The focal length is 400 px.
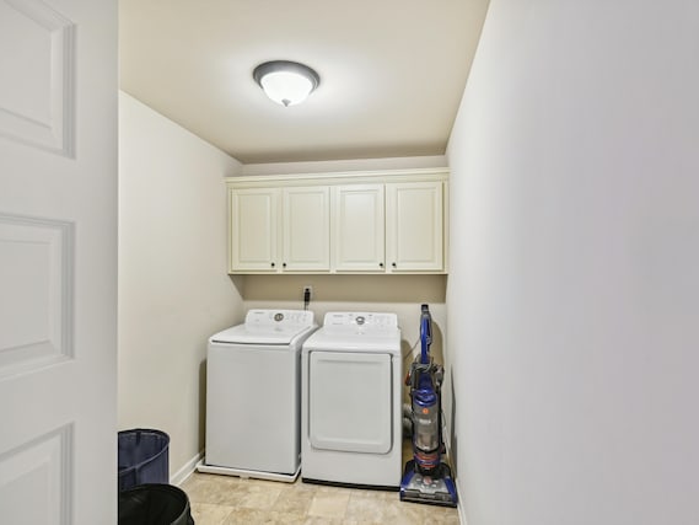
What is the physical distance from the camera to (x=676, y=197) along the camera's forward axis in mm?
440

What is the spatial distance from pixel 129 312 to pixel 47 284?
1562mm

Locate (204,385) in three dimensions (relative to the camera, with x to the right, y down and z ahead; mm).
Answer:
(-1107, 938, 3020)

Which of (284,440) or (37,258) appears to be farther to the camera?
(284,440)

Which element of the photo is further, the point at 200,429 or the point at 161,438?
the point at 200,429

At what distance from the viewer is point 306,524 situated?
7.44ft

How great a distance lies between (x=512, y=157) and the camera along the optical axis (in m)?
1.13

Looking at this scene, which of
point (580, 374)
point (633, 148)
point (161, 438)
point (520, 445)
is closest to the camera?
point (633, 148)

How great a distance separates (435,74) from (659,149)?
5.86 ft

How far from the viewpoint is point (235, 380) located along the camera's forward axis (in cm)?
280

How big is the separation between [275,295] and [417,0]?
8.95 feet

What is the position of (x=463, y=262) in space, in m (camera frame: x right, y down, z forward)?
(0.64, 0.00, 2.21)

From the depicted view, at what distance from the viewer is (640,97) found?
0.51 meters

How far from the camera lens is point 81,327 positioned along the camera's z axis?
897 mm

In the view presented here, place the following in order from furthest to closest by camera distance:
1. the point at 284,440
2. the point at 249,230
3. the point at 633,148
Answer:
1. the point at 249,230
2. the point at 284,440
3. the point at 633,148

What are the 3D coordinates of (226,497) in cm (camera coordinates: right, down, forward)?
(-79, 150, 253)

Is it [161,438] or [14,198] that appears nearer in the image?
[14,198]

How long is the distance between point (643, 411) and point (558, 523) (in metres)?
0.43

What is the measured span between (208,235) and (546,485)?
2.83 metres

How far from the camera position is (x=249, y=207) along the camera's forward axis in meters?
3.40

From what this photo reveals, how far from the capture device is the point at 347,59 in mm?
1900

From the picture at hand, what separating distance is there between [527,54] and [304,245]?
8.30 feet

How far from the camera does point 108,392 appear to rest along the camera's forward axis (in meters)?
0.98
